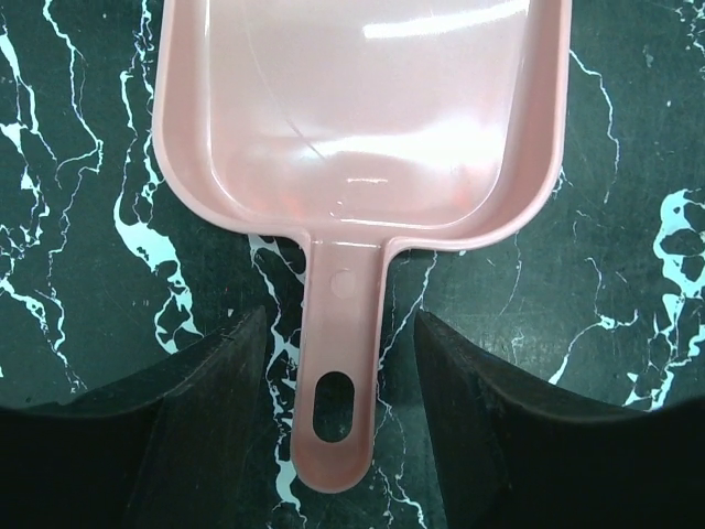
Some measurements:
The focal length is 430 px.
Prompt: Let's figure out how wide the short handle at [344, 294] is. Give it in mm.
Response: I'd say 26 mm.

Prompt: Now find how far the pink dustpan at [364, 131] is from the short handle at [344, 294]. Give it in mm.
Response: They're about 68 mm apart.

Prompt: What distance separates the pink dustpan at [364, 131] from the camera in mm?
Response: Somewhere near 169 mm.

Prompt: Give an estimate of the overall length of the short handle at [344, 294]. Give it in mm.
Response: It measures roughly 82 mm.

Prompt: What is the depth value of the short handle at [344, 294] in mm?
Response: Looks like 143 mm.

